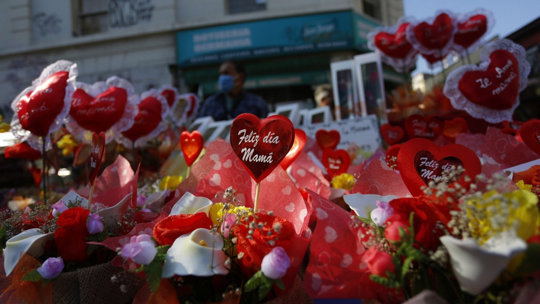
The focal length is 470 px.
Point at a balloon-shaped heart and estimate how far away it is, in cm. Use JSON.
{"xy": [44, 104], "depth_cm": 85.8}
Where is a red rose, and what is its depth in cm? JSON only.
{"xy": [179, 226], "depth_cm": 56.8}
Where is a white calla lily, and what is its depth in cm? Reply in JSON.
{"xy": [481, 259], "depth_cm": 44.5}
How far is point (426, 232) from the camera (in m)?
0.499
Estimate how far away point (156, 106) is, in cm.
121.1
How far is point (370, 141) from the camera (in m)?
1.237
